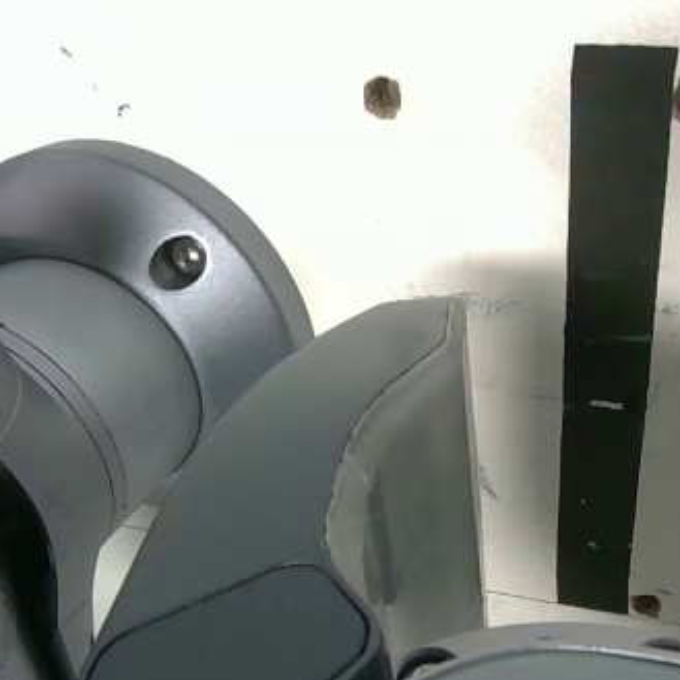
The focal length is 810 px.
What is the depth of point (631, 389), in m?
0.191
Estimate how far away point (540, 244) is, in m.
0.179
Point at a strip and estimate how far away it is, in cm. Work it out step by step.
Pixel: (610, 319)
Edge pixels: (564, 323), (653, 330)
Span in pixels = √((653 - 564)² + (330 - 323)²) = 89 px
Actual span ≈ 2.0 cm
Distance from the camera = focal length · actual span / span in pixels = 810 · 2.0 / 89 = 18.2 cm
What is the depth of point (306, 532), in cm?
7.8
